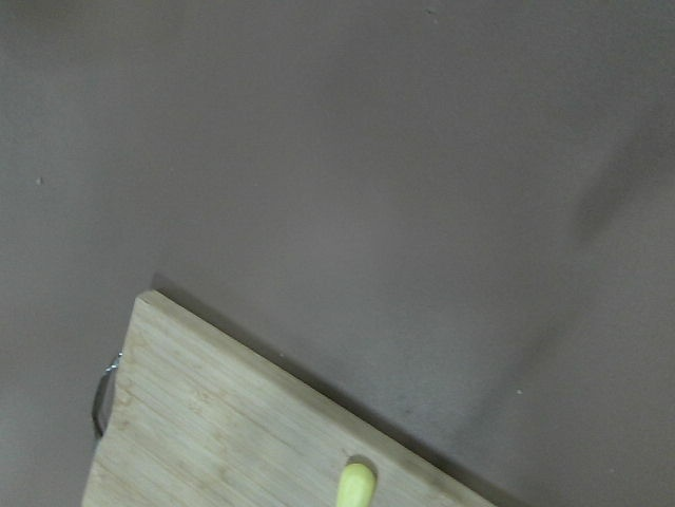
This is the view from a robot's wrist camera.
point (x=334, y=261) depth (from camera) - 30 cm.
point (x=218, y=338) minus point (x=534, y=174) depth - 9 cm.
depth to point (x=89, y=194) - 36 cm.
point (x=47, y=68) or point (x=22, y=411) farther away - Point (x=22, y=411).
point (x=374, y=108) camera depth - 27 cm.
